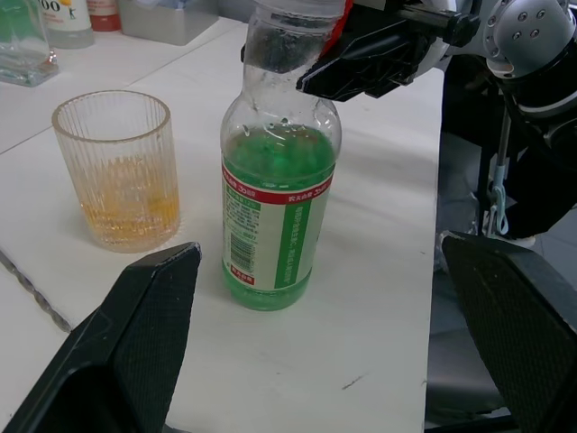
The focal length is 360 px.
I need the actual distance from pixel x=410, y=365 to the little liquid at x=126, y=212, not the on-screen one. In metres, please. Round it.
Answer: approx. 0.21 m
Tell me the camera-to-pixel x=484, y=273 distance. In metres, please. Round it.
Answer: approx. 0.08 m
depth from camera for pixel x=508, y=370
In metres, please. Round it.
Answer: approx. 0.07 m
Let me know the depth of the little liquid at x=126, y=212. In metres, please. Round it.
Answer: approx. 0.24 m
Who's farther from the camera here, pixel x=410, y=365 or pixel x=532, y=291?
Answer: pixel x=410, y=365
